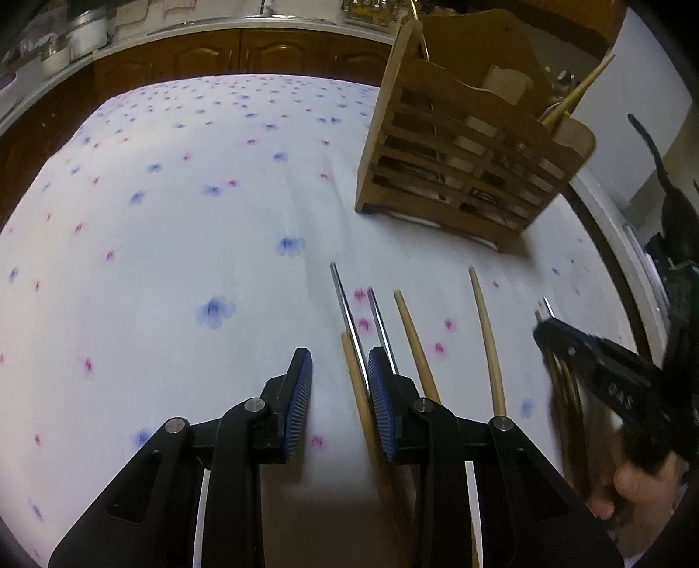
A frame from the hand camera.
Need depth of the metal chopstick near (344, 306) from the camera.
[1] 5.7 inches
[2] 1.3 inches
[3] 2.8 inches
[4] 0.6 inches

1

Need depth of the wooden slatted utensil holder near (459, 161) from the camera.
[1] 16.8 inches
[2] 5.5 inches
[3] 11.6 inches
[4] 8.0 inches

2

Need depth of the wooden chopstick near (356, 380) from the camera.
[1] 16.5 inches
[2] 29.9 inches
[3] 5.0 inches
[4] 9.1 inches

3

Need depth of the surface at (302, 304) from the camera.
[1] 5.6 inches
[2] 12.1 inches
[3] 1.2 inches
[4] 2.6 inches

1

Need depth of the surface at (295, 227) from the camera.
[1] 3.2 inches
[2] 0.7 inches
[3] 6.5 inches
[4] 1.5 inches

3

